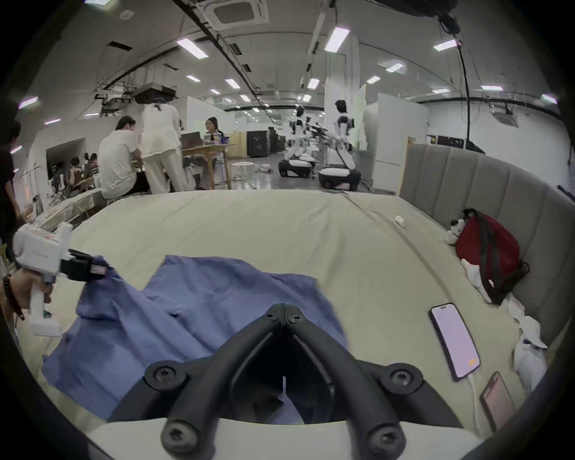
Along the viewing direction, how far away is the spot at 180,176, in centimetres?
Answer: 134.4
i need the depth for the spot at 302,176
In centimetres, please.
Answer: 342.7
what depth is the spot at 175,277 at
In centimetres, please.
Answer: 28.9
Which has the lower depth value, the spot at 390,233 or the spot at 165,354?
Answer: spot at 165,354
